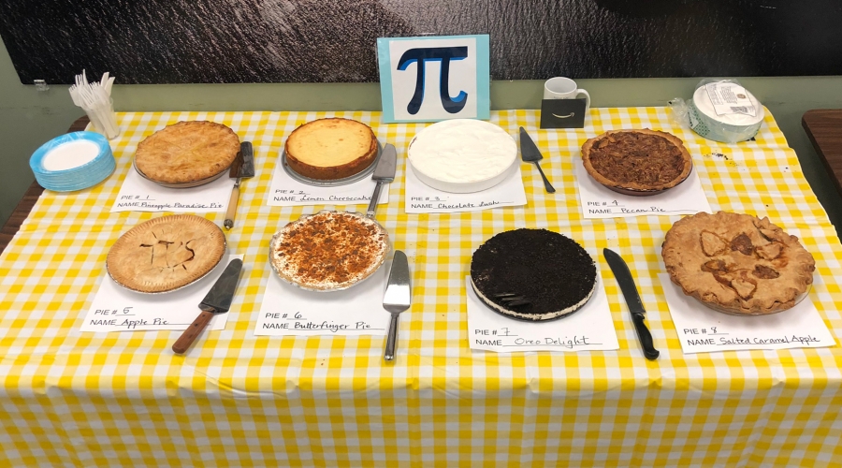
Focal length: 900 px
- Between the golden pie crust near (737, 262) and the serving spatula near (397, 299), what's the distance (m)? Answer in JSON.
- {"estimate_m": 0.65}
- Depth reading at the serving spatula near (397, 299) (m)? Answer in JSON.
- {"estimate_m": 1.71}
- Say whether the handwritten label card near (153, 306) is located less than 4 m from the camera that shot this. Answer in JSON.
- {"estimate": true}
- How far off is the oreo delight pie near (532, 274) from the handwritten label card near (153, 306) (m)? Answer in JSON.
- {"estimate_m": 0.74}
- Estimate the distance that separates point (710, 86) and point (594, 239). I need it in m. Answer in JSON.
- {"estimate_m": 0.54}
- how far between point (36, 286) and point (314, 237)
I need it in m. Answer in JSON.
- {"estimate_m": 0.56}
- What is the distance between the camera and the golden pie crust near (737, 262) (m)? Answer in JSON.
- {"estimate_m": 1.71}
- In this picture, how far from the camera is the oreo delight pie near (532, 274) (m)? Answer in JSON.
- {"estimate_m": 1.71}
